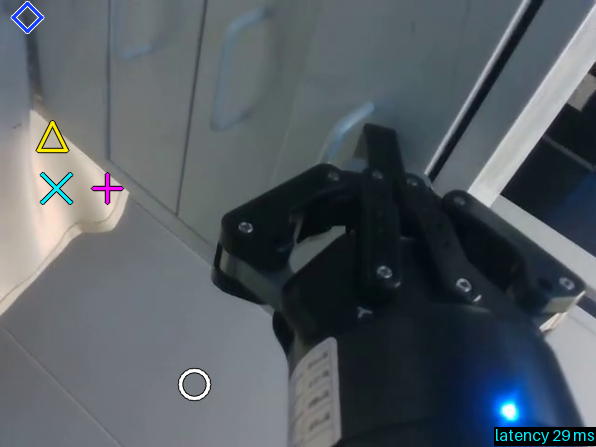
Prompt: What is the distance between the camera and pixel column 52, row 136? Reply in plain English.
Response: Roughly 50.9 cm.

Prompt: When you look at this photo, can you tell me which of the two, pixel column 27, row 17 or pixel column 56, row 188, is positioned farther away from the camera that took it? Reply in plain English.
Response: Pixel column 56, row 188, I'd say.

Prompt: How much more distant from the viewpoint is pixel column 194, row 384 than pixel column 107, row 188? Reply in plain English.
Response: About 63.1 cm further away.

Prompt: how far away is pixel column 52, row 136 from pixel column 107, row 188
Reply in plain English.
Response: Around 11.6 cm.

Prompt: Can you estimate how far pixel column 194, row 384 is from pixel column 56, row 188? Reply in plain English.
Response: Just about 77.8 cm.

